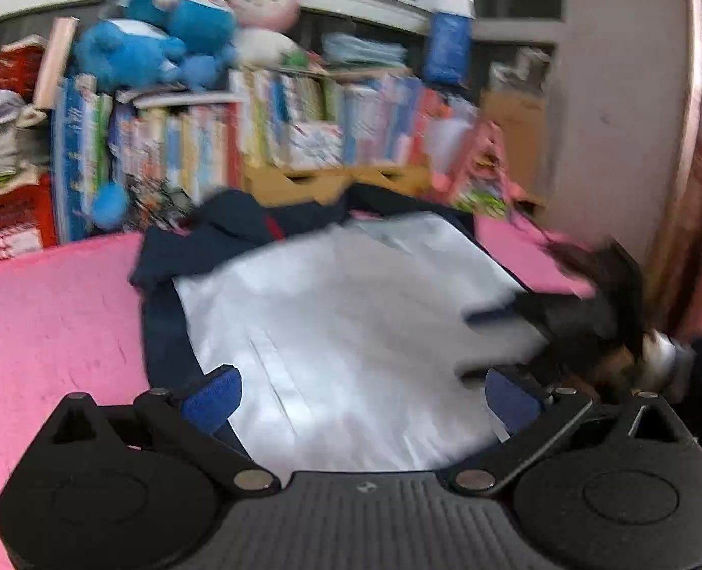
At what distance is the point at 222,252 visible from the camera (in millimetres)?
480

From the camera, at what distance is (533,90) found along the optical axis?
0.77 meters

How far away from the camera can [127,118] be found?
516 mm

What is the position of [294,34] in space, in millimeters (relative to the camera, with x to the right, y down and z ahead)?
(-143, -602, 757)

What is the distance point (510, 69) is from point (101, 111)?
0.94 m

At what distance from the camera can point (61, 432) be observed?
0.219ft

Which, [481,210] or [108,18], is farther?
[481,210]

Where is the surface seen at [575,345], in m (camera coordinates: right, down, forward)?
(0.186, 0.052, 0.270)

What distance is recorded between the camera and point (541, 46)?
0.72m

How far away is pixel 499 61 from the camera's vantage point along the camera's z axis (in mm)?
860

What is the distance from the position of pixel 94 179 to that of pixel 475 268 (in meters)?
0.61

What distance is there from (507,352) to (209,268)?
34.8 cm

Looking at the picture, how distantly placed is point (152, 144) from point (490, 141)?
2.239 ft

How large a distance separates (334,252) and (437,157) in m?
0.56

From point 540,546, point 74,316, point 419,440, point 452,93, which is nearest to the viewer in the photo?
point 540,546

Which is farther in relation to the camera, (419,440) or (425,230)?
(425,230)

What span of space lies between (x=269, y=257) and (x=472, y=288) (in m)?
0.24

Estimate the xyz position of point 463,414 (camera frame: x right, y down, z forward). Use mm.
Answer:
(85, 99, 265)

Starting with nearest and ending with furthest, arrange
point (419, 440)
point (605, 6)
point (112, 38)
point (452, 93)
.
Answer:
point (419, 440) < point (112, 38) < point (605, 6) < point (452, 93)

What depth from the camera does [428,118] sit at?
881mm

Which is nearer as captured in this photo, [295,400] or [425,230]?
[295,400]

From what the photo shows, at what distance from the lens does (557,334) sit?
0.29m

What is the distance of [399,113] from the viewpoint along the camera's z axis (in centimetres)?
85.1
